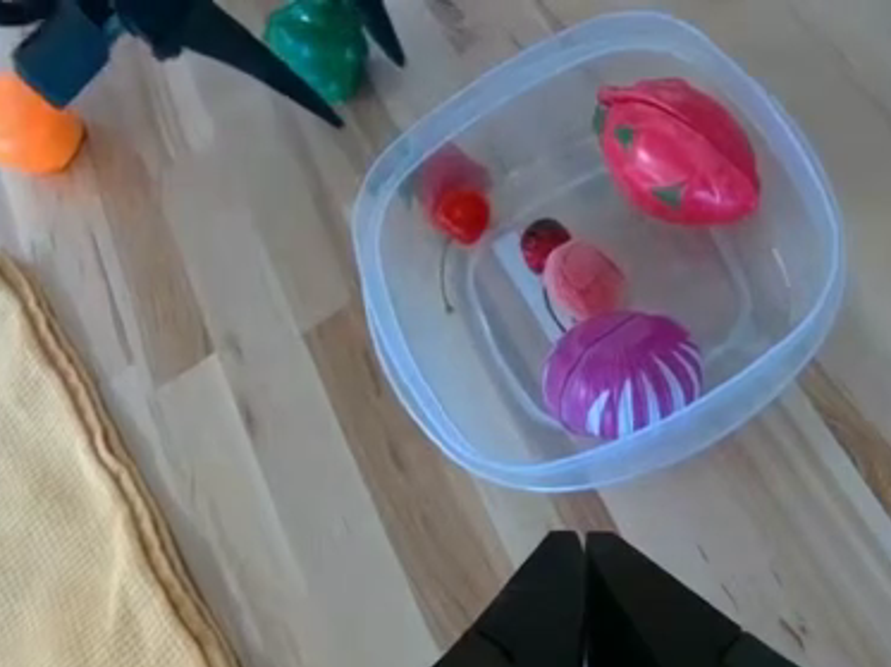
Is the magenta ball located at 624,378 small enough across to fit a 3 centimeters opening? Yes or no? no
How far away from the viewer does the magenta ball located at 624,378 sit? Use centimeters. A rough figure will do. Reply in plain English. From where the picture was taken, the magenta ball located at 624,378 is about 26 centimeters away.
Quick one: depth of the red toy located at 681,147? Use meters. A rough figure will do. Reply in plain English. The camera is separated from the red toy located at 681,147 by 0.27 meters.
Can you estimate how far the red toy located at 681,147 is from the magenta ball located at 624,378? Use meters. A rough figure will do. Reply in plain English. distance from the magenta ball located at 624,378 to the red toy located at 681,147 is roughly 0.09 meters
